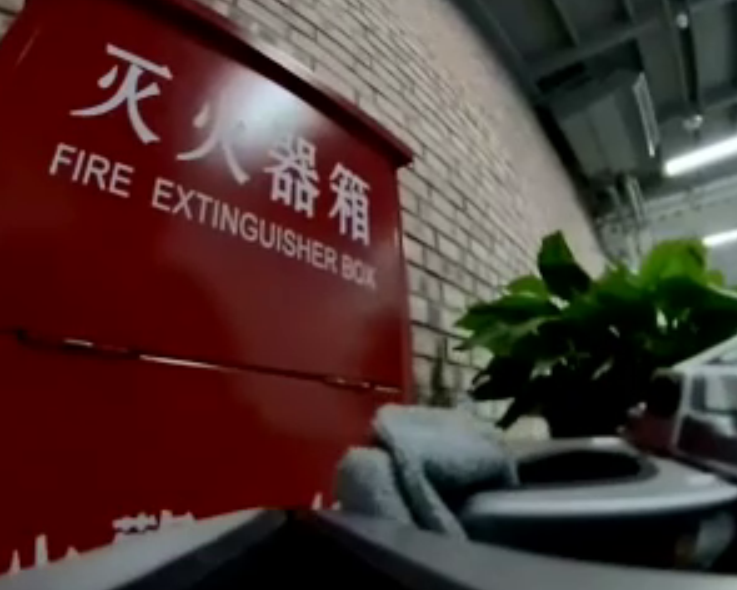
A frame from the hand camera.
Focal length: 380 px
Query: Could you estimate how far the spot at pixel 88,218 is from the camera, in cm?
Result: The camera sees the spot at pixel 88,218 at a depth of 13.9 cm.
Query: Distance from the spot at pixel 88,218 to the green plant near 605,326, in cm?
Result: Measured point to point, the green plant near 605,326 and the spot at pixel 88,218 are 55.8 cm apart.
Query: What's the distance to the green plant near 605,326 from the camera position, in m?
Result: The range from the camera to the green plant near 605,326 is 0.480 m.
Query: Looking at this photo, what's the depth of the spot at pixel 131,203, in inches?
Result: Measured from the camera, the spot at pixel 131,203 is 6.2 in away.
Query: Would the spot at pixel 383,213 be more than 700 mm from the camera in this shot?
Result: no
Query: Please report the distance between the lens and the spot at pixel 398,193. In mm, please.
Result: Relative to the camera, the spot at pixel 398,193 sits at a depth of 368 mm.
